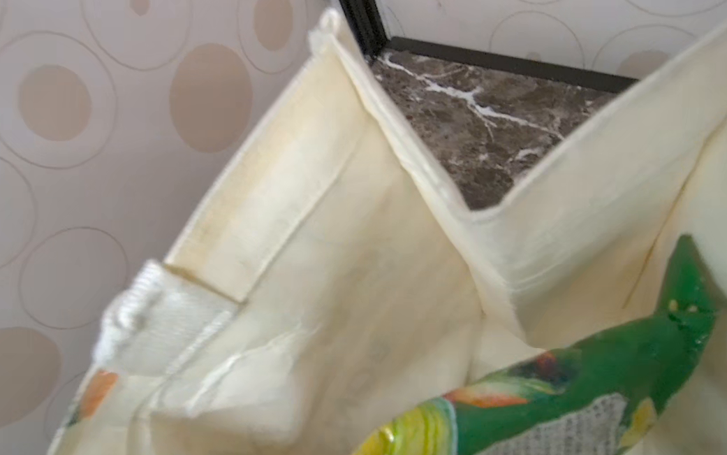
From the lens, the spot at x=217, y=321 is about 6in away.
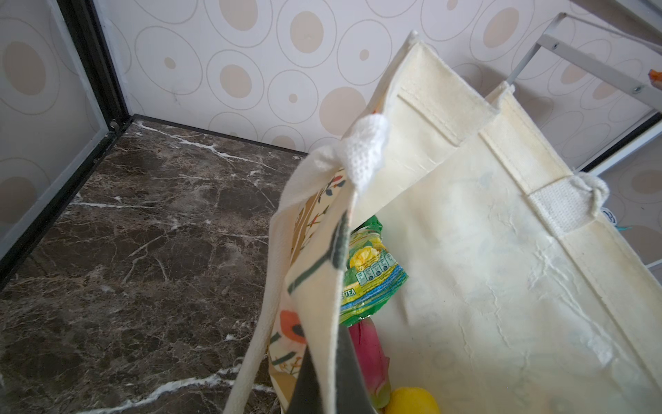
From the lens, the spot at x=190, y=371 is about 10in away.
